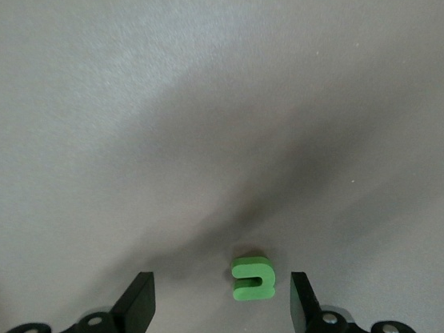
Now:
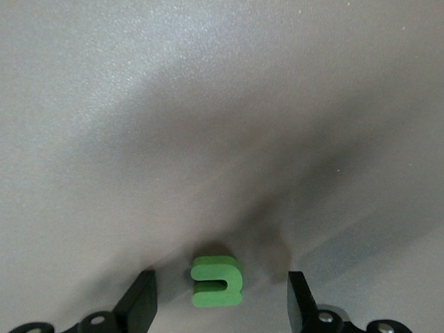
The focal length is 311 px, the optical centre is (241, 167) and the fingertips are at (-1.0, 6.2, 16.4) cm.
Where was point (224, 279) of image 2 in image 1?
[259, 276]
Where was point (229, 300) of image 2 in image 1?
[264, 294]
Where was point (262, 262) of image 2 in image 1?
[290, 261]
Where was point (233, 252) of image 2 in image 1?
[265, 253]
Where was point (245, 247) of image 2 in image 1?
[275, 248]
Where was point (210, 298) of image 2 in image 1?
[247, 292]
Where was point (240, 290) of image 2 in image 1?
[273, 286]
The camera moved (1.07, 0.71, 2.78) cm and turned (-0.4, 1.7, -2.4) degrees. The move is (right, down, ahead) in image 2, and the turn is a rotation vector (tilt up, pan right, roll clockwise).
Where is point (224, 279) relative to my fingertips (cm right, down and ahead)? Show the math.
Same point in image 1: (259, 276)
Lens distortion: small
Without the rotation = (259, 276) rotated by (0.4, -1.7, 2.4) degrees = (245, 274)
Parallax in x = 245 - 224 = 21 px
Pixels from centre = 245 - 241 = 4 px
Depth = (focal length × move right - pixels from centre × move ahead) / parallax = (311 × 1.07 - 4 × 2.78) / 21 = (332.77 - 11.12) / 21 = 321.65 / 21 = 15.3 cm
Right of the camera = (x - centre x) × depth / focal length = (224 - 241) × 15.3 / 311 = -0.8 cm
Down from the camera = (y - centre y) × depth / focal length = (279 - 167) × 15.3 / 311 = 5.5 cm
From the fingertips = (right, down, depth) - fingertips = (-0.8, 5.5, 15.3) - (-1.0, 6.2, 16.4) = (0.2, -0.7, -1.1) cm
Would closing now pinch that exact spot? yes
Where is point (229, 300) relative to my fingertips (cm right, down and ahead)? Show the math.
Same point in image 1: (264, 294)
Lens distortion: small
Without the rotation = (264, 294) rotated by (0.4, -1.7, 2.4) degrees = (249, 292)
Parallax in x = 249 - 229 = 20 px
Pixels from centre = 249 - 241 = 8 px
Depth = (focal length × move right - pixels from centre × move ahead) / parallax = (311 × 1.07 - 8 × 2.78) / 20 = (332.77 - 22.24) / 20 = 310.53 / 20 = 15.5 cm
Right of the camera = (x - centre x) × depth / focal length = (229 - 241) × 15.5 / 311 = -0.6 cm
Down from the camera = (y - centre y) × depth / focal length = (300 - 167) × 15.5 / 311 = 6.6 cm
From the fingertips = (right, down, depth) - fingertips = (-0.6, 6.6, 15.5) - (-1.0, 6.2, 16.4) = (0.4, 0.4, -0.9) cm
Would closing now pinch that exact spot? yes
